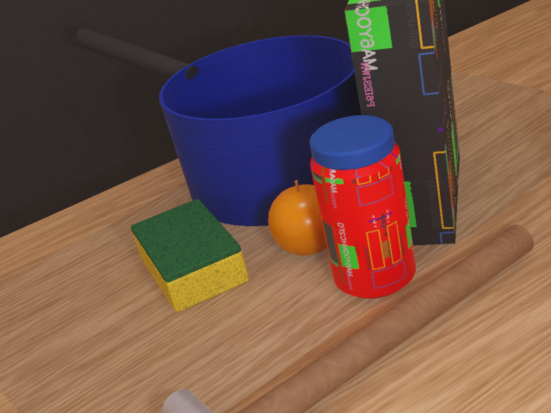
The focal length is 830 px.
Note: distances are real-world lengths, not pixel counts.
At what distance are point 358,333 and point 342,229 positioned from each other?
0.271ft

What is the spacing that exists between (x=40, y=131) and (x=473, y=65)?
0.558 meters

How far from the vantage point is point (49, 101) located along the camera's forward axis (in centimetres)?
107.6

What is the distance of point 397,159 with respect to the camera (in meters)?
0.609

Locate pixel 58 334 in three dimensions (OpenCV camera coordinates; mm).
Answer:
(-183, 108, 705)

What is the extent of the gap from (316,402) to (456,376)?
9.9cm

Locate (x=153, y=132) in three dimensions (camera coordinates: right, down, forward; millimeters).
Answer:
(-171, -105, 1169)

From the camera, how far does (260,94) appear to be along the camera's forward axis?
0.923 meters

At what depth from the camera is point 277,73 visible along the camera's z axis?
911mm

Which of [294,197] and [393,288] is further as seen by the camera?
[294,197]

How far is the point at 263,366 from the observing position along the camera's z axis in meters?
0.616

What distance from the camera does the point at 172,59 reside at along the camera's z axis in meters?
0.885

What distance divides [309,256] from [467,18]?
829mm

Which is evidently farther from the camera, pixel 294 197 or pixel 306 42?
pixel 306 42

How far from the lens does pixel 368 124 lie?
0.622m

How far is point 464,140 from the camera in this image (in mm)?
852
